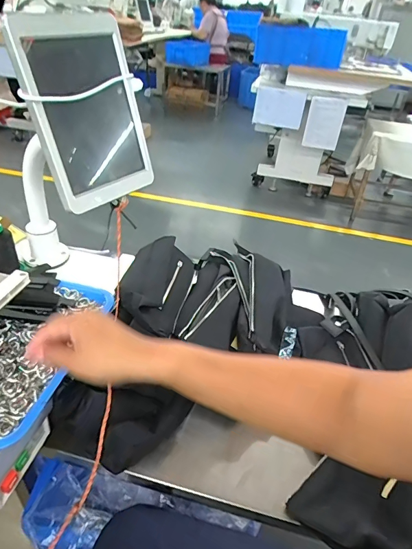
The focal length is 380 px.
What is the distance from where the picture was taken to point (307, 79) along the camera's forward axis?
7.706 feet

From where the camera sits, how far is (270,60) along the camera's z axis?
94.74 inches

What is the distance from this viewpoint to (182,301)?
0.678 m

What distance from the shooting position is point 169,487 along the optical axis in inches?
20.73

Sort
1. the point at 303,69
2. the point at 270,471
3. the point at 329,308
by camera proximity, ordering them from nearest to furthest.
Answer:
the point at 270,471 < the point at 329,308 < the point at 303,69

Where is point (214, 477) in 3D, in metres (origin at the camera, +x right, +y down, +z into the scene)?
(0.012, 0.282, 0.531)

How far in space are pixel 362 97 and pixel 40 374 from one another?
250.9 centimetres

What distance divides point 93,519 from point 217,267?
1.534ft

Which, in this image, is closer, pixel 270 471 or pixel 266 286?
pixel 270 471

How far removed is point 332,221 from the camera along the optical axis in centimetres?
264.1

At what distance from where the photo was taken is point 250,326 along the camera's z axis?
2.075ft

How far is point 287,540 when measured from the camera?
52.3 cm

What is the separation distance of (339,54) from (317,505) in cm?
249.0

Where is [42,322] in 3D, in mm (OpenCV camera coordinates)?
(-234, 69, 548)

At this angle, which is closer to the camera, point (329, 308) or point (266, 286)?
point (266, 286)

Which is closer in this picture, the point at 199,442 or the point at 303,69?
the point at 199,442

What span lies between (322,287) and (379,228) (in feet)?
1.914

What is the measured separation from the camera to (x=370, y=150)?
221.9cm

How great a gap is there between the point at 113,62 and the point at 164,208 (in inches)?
81.46

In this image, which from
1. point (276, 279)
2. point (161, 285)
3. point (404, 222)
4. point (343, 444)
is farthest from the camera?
point (404, 222)

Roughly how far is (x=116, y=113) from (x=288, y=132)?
86.13 inches

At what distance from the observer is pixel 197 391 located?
0.396 m

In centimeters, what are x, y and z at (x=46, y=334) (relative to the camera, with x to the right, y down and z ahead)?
(-17.1, 6.5, 41.0)
